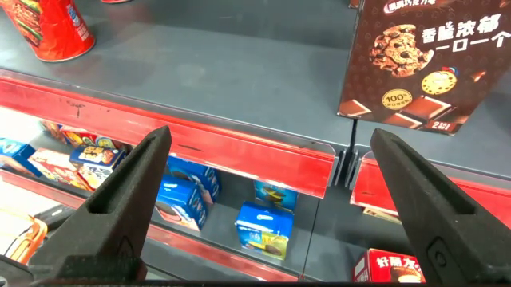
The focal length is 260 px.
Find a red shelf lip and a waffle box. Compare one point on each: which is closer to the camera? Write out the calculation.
Red shelf lip: pixel (178, 241), depth ≈ 56.5 cm
Waffle box: pixel (263, 222), depth ≈ 44.9 cm
Comparison: 44.9 < 56.5
Answer: waffle box
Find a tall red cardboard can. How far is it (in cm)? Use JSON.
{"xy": [49, 22], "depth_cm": 26.9}
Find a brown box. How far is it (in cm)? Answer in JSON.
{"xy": [429, 59], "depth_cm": 16.0}
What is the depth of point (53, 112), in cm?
28.8
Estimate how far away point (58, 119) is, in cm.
29.2
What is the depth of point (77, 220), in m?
0.071
